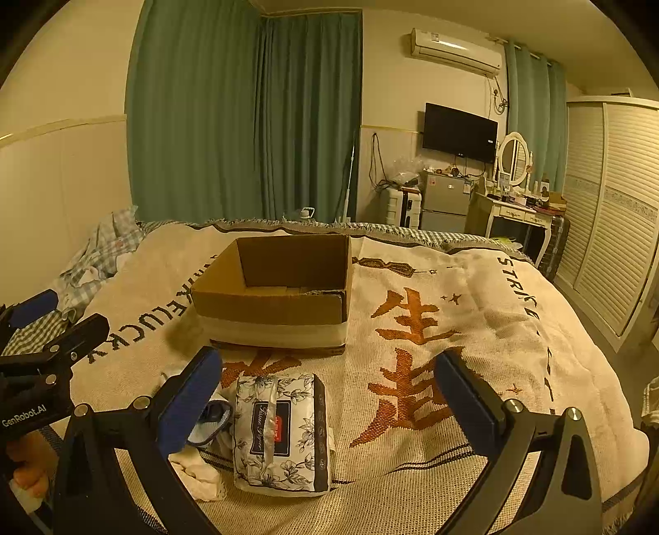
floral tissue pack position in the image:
(279, 431)
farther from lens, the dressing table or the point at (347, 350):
the dressing table
